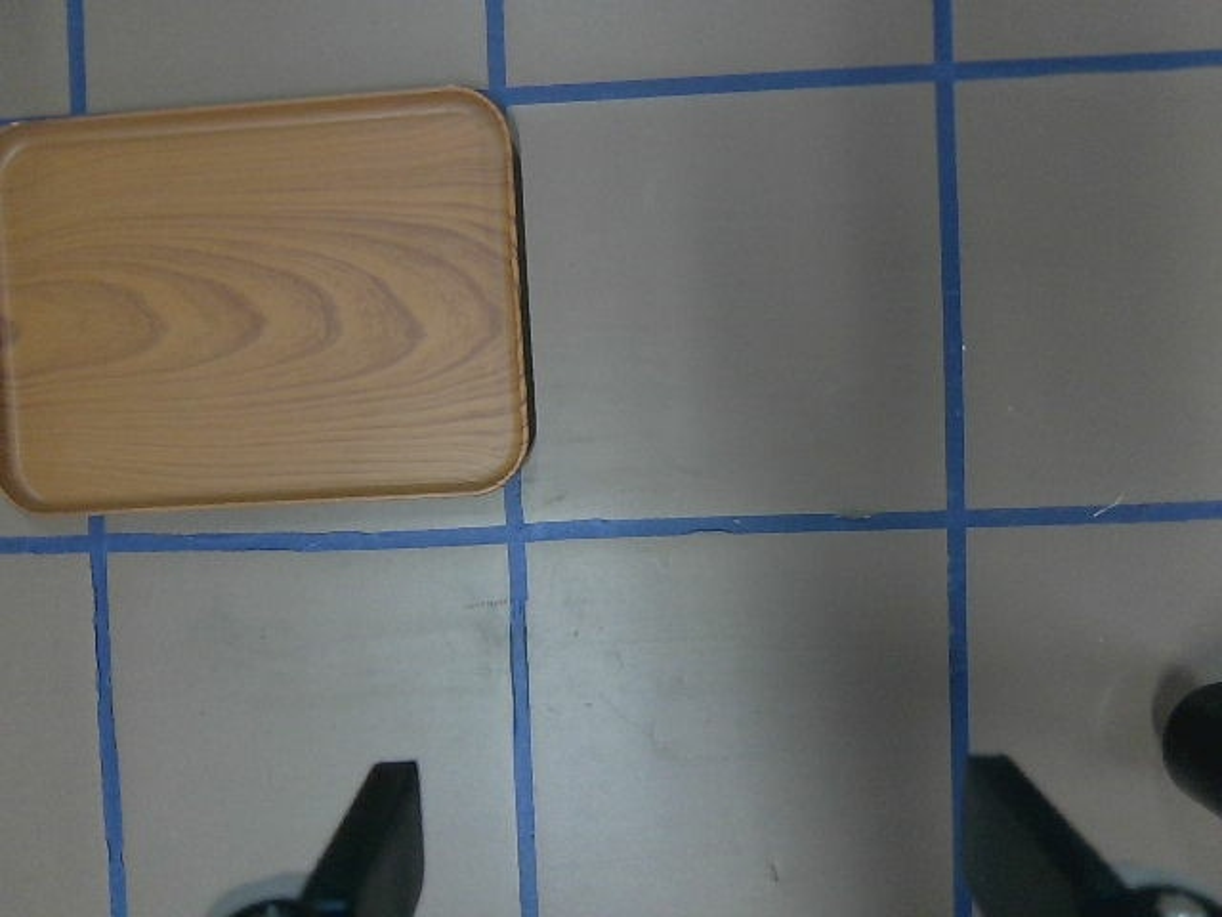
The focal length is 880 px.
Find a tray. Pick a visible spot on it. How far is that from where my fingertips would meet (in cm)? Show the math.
Where the fingertips would meet: at (684, 778), depth ≈ 16.0 cm
Tray: at (260, 300), depth ≈ 49.3 cm
Ahead = object depth - fingertip depth = 49.3 - 16.0 = 33.3 cm
Right of the fingertips ≈ -21.2 cm
Down from the fingertips ≈ -14.6 cm
Straight-line distance = √(ahead² + right² + down²) = √(33.3² + (-21.2)² + (-14.6)²) = 42.1 cm
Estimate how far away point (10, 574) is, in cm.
50.9
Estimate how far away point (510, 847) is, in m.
0.50
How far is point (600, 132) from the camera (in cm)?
48.3
